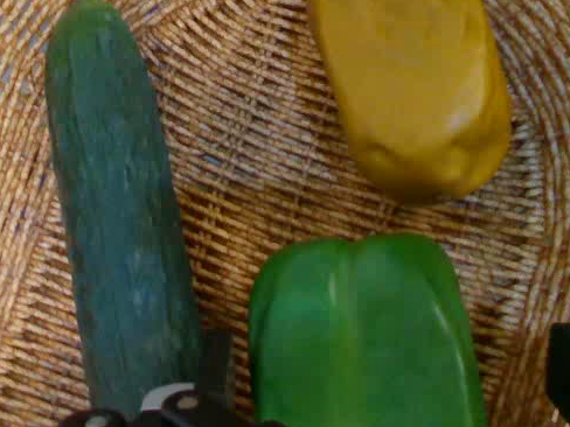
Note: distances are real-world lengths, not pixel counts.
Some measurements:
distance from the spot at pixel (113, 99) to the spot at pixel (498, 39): 5 in
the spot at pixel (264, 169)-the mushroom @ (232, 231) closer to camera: Not in the image
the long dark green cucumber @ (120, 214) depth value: 9 in
